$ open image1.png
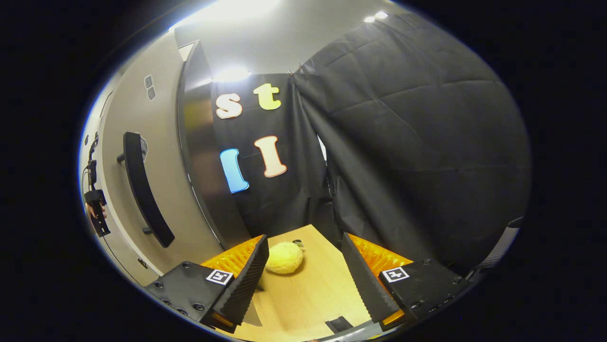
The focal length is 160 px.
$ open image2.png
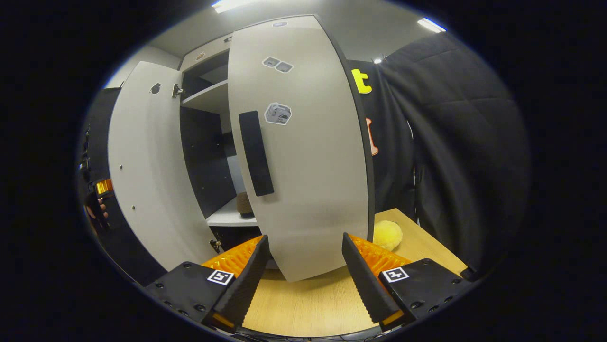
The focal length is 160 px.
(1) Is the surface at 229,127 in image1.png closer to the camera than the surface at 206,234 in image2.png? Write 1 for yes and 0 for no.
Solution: 0
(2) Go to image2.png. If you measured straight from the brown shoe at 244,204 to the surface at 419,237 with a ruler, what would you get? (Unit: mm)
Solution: 745
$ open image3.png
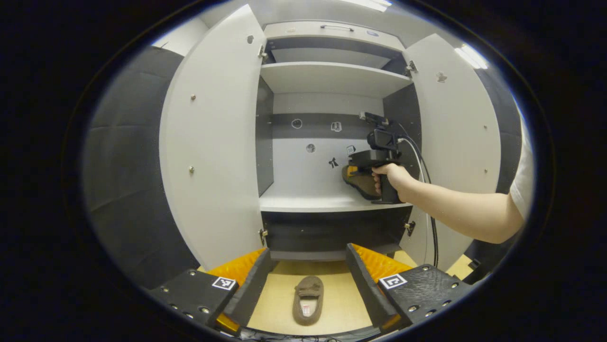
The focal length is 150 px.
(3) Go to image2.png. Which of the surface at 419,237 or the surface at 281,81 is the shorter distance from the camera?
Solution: surface at 281,81
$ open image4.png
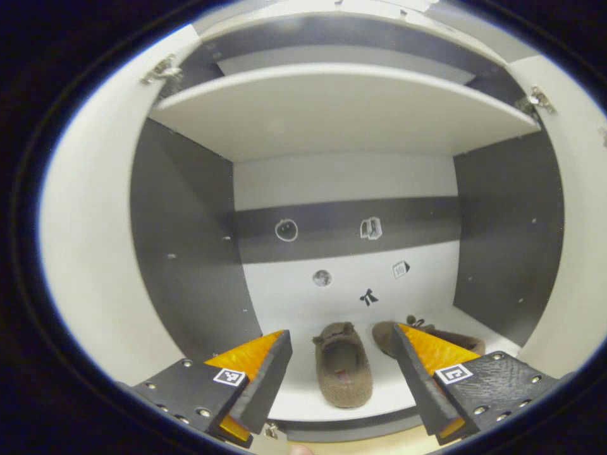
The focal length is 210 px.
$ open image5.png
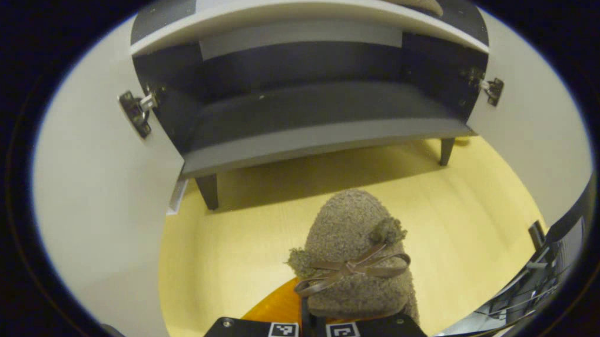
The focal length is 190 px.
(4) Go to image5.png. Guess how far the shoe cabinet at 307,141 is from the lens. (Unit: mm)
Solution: 205
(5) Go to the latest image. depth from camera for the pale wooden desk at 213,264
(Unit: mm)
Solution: 222
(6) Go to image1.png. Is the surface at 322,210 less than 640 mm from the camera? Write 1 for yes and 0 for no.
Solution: 0
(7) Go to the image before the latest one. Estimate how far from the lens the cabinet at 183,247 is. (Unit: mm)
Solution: 202
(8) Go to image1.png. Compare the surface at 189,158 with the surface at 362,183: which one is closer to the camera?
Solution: surface at 189,158
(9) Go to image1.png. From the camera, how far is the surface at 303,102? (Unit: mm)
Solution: 1086
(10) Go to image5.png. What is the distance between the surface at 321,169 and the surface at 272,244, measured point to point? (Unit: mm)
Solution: 170
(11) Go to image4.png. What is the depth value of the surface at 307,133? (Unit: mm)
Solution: 268
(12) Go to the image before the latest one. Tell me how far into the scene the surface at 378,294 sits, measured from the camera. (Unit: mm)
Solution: 378
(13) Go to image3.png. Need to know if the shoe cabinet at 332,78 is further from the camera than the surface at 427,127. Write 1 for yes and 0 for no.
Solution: 1
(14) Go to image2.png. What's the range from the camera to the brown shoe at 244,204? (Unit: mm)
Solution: 396
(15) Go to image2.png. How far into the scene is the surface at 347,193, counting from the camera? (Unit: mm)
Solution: 307
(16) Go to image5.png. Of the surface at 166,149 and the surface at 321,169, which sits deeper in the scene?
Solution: surface at 321,169
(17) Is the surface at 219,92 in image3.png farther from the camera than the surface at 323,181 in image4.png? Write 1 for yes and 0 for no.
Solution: 0
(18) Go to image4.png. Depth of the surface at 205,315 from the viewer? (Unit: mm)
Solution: 214
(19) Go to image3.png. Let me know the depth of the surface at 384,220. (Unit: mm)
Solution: 552
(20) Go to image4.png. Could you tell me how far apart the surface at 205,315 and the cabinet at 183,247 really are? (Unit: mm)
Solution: 102
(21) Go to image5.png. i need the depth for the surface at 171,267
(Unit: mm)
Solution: 216
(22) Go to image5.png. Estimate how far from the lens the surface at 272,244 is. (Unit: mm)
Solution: 242
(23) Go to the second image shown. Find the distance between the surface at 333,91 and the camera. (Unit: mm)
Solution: 257
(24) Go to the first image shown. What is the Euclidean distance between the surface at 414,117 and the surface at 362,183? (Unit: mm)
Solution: 459
